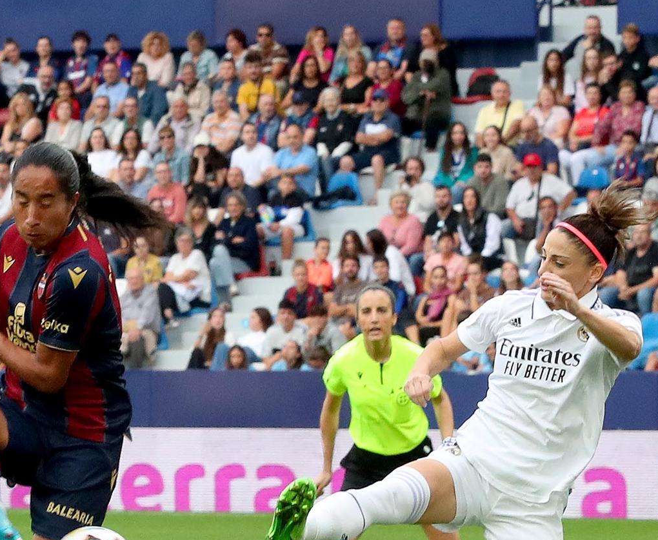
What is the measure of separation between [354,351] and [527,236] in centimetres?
1065

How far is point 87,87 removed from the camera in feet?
86.1

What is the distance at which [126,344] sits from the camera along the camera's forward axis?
2283 centimetres

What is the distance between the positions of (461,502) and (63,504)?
1471mm

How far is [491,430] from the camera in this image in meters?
7.17

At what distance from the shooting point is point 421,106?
80.3 feet

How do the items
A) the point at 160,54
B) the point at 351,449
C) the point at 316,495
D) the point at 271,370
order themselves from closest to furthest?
the point at 316,495 < the point at 351,449 < the point at 271,370 < the point at 160,54

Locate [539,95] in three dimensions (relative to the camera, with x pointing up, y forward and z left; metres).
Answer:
(2.05, 23.75, -2.48)

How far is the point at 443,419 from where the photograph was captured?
39.2 ft

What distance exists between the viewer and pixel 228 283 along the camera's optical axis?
931 inches

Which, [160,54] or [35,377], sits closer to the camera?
[35,377]

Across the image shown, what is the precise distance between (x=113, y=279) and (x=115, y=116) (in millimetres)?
18514

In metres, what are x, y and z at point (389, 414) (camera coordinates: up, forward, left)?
(-0.85, 11.78, -0.36)

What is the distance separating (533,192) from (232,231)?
366cm

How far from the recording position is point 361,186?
976 inches

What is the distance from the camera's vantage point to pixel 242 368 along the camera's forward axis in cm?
2178

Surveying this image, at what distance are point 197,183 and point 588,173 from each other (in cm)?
470

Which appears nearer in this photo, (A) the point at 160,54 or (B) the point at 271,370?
(B) the point at 271,370

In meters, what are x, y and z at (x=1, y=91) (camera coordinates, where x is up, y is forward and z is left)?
(2.39, 26.73, 4.39)

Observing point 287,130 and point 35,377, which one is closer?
point 35,377

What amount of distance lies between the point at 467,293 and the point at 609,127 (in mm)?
3022

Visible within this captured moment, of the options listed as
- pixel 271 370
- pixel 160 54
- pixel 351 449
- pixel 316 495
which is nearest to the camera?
pixel 316 495

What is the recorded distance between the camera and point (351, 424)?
11863mm
